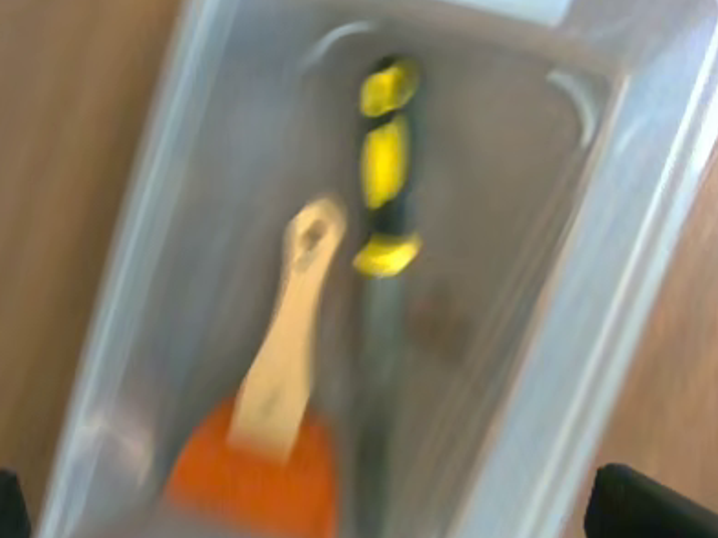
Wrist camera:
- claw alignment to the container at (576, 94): Right by 133 millimetres and up by 29 millimetres
